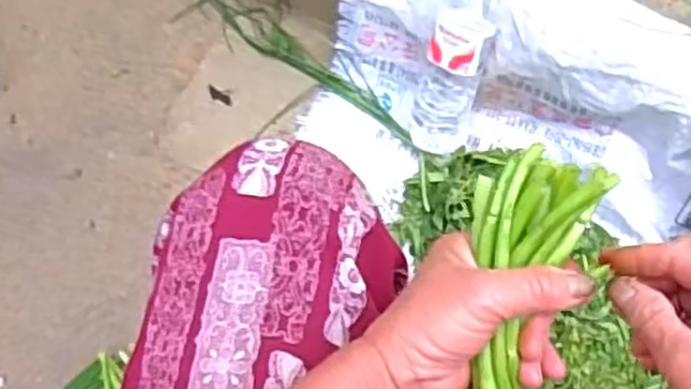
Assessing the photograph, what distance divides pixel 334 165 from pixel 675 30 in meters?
0.51

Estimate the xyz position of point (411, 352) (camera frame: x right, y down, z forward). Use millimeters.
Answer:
(31, 72, 353)

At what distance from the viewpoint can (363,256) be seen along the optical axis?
1.442 ft

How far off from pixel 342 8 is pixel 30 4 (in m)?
0.42

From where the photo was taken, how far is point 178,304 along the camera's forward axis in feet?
1.33

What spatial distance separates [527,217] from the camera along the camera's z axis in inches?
14.37

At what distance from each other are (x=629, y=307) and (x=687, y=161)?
0.51 m

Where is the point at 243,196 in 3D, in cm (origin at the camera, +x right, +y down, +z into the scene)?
(-5.1, 0.2, 42.0)

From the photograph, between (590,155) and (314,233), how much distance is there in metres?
0.54

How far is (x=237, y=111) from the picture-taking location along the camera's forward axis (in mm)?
964

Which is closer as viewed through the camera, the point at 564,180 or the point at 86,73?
the point at 564,180

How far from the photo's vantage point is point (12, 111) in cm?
98.6

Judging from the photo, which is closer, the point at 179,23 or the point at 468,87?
the point at 468,87

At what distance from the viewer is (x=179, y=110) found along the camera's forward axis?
977 mm

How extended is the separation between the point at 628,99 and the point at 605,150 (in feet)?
0.23

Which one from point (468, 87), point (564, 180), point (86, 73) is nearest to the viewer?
point (564, 180)

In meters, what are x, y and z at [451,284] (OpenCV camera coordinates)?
(0.050, 0.042, 0.358)

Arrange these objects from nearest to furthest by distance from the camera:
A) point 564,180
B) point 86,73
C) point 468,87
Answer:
point 564,180 < point 468,87 < point 86,73

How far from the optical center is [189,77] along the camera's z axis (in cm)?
99.6

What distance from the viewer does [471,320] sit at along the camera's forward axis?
13.77 inches

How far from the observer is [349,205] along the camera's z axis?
44.0 cm

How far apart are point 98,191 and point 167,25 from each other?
0.23 metres

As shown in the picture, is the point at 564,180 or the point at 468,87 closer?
the point at 564,180
